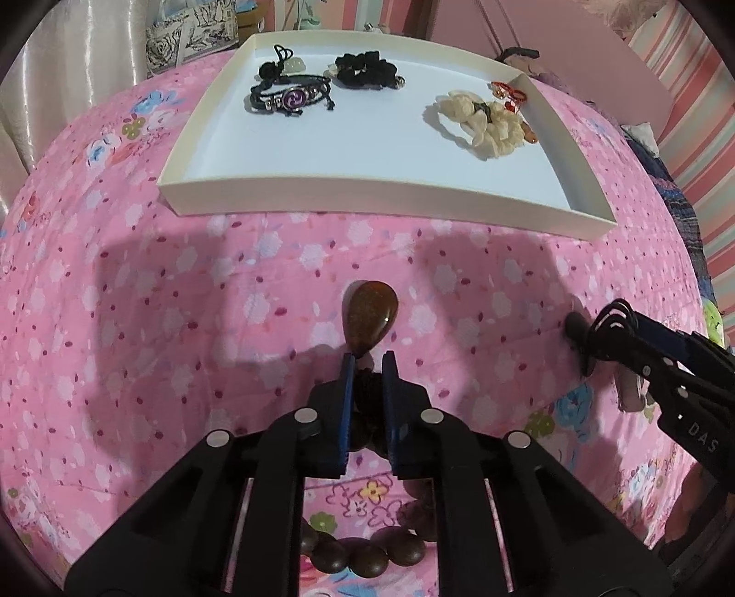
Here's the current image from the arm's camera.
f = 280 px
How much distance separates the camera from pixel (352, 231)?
15.9 cm.
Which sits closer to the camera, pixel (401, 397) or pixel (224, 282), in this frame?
Pixel (401, 397).
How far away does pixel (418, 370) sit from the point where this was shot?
13.7 cm.
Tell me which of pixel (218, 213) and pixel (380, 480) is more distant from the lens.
Pixel (218, 213).
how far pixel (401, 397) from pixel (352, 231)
10.1 cm.
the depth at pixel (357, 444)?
10.5 cm.
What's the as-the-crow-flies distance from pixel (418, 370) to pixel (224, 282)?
11.2 cm.
